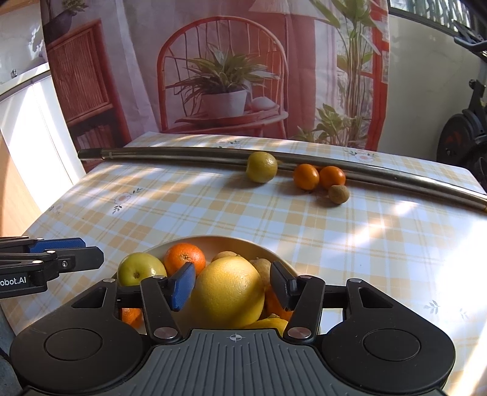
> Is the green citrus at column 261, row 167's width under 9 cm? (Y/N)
Y
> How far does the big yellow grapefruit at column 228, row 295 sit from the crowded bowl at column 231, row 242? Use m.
0.109 m
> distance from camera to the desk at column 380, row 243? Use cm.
22.7 cm
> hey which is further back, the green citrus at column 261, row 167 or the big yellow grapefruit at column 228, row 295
The green citrus
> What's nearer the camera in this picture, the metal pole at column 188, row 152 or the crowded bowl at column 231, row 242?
The crowded bowl
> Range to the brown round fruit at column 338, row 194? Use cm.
27.6 cm
